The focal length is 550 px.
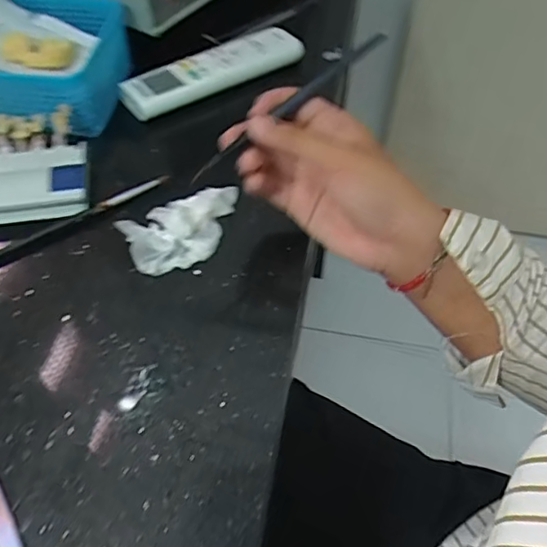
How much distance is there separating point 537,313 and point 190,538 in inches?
9.22

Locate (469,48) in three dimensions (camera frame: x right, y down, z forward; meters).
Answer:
(0.307, -0.353, 0.863)

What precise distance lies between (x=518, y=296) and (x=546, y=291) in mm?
21

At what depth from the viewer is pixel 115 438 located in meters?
0.282

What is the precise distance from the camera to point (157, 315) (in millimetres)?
331

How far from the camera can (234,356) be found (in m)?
0.314

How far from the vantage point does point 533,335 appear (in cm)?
33.5

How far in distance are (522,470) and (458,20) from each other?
74.7 cm

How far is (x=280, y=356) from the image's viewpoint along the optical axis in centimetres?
31.6

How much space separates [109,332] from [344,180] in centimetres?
16.1

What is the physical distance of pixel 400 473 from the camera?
471 mm

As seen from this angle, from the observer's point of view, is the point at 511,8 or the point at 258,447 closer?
the point at 258,447

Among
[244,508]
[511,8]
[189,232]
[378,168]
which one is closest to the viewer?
[244,508]

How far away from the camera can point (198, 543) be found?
0.826 feet

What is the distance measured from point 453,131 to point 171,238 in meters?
0.943

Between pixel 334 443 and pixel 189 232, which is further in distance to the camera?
pixel 334 443

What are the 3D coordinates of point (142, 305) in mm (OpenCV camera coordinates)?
(-80, 20, 334)

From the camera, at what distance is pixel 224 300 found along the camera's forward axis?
1.110ft

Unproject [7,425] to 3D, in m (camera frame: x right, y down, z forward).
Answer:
(-0.138, 0.079, 0.286)

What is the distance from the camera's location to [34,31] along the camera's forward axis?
47.7 centimetres

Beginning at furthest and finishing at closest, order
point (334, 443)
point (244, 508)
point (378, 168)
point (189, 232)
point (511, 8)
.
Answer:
point (511, 8) → point (334, 443) → point (189, 232) → point (378, 168) → point (244, 508)

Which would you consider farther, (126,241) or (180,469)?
(126,241)

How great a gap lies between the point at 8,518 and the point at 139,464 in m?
0.062
